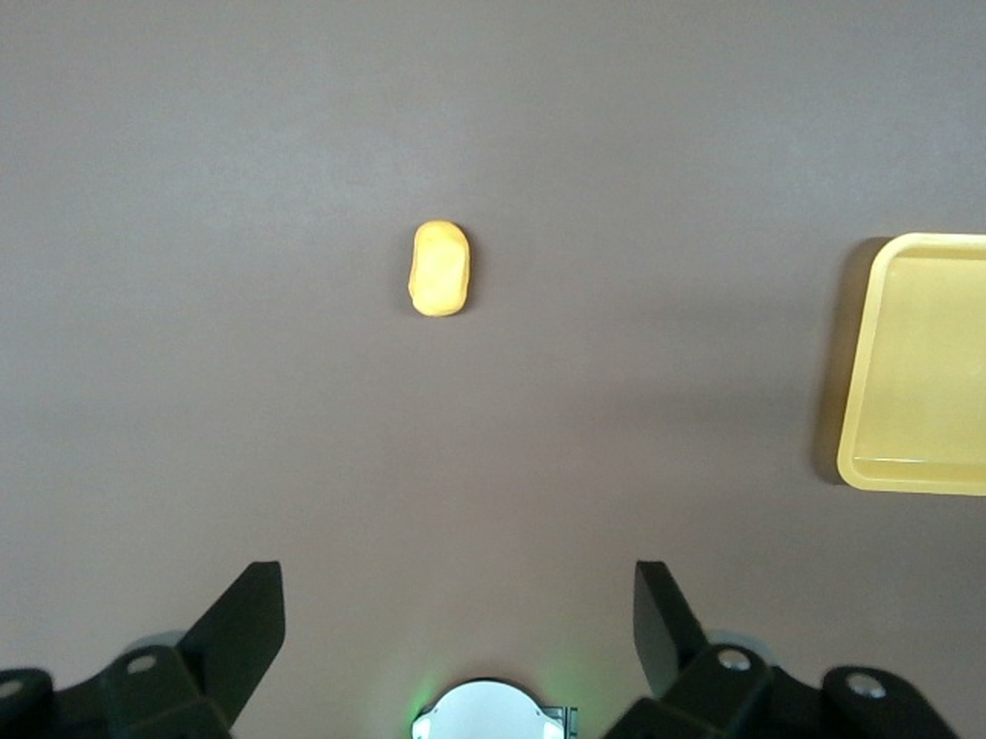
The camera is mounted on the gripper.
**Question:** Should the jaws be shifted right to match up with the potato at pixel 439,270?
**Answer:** no

